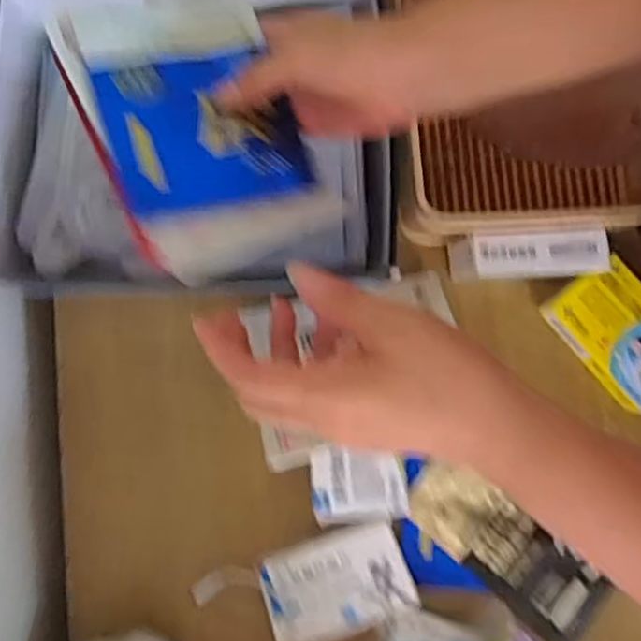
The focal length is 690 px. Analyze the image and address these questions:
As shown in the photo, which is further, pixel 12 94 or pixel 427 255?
pixel 427 255

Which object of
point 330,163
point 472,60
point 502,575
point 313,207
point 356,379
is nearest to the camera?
point 356,379

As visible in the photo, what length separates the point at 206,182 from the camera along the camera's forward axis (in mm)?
368

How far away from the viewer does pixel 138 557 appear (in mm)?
556

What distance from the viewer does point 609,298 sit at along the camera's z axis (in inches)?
22.42

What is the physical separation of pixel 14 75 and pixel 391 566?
0.468m

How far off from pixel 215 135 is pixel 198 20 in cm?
8.5

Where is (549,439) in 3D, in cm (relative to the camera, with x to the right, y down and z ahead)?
(9.5, 4.7, 30.4)

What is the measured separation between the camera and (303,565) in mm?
550

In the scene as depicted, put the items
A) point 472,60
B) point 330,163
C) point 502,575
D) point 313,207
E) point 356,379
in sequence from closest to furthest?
point 356,379 → point 472,60 → point 313,207 → point 330,163 → point 502,575

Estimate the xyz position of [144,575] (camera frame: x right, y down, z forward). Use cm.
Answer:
(-13.6, 19.2, 55.3)

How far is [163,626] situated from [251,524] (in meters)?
0.097

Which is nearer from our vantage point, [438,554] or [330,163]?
[330,163]

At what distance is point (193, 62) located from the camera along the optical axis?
391 mm

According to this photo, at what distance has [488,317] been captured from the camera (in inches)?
23.93

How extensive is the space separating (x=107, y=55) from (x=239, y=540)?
39.0cm

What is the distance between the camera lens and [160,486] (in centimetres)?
57.8

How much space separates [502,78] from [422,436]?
18.8cm

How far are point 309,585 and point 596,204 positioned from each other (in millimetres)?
355

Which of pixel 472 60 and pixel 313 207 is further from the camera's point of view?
pixel 313 207

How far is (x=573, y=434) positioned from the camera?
30.7 cm

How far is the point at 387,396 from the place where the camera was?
30.6cm

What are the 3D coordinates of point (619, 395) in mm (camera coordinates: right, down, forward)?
(239, 56, 585)
